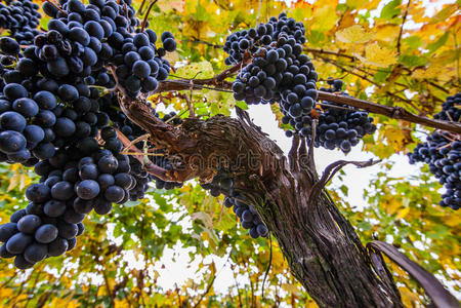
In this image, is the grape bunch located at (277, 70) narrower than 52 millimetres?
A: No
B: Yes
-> A
